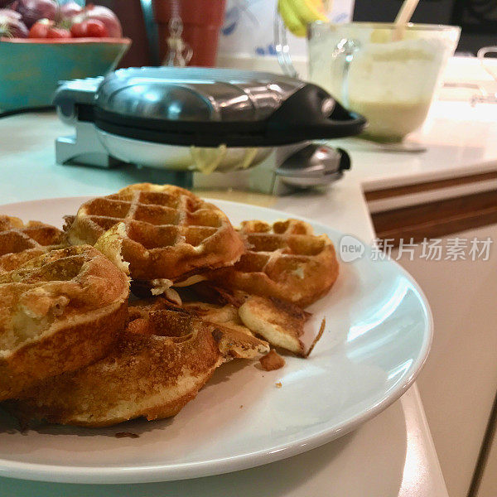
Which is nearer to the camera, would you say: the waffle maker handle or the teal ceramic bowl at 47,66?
the waffle maker handle

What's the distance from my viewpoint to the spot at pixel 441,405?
102.4 cm

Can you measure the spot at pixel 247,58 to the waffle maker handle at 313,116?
71.0 cm

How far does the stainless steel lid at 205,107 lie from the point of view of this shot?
80.0 cm

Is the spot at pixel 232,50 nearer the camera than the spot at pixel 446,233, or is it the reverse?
the spot at pixel 446,233

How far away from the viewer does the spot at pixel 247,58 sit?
149.9 cm

